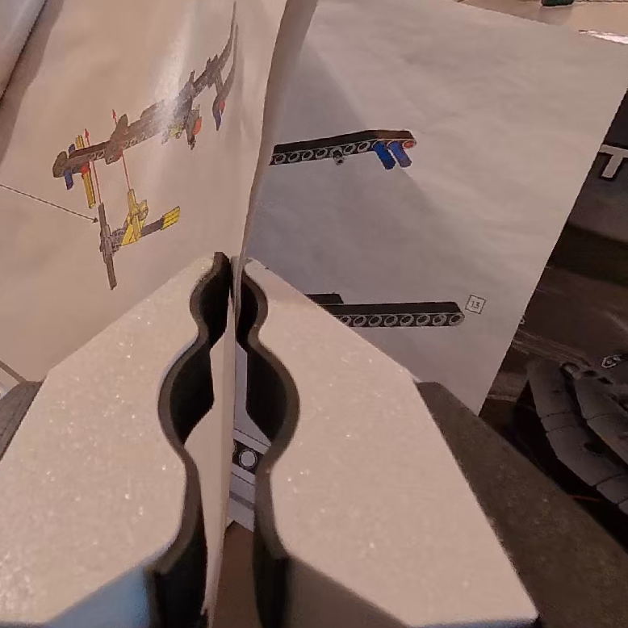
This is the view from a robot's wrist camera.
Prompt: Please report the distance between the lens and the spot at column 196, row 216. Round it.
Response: about 9in

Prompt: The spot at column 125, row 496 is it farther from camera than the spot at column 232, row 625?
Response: no

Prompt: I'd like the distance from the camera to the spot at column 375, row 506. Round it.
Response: about 3in

